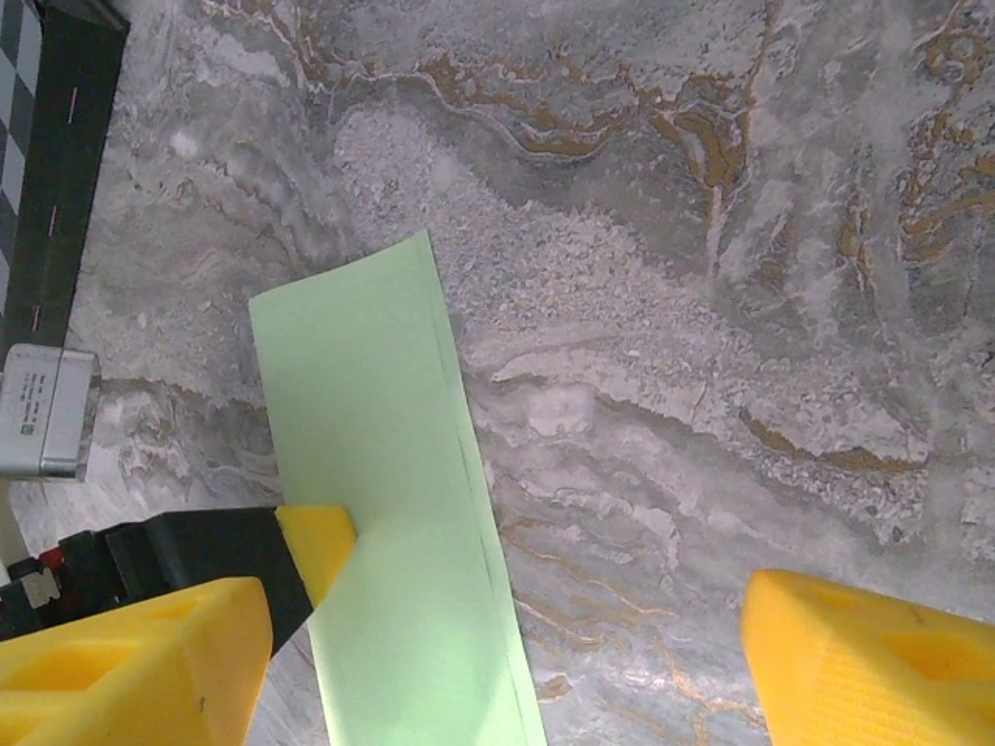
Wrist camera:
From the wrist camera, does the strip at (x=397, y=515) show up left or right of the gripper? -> left
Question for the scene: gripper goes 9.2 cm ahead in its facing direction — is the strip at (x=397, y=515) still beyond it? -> yes
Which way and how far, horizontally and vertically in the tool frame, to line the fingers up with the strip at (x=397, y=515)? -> left 4.0 cm, then down 7.9 cm
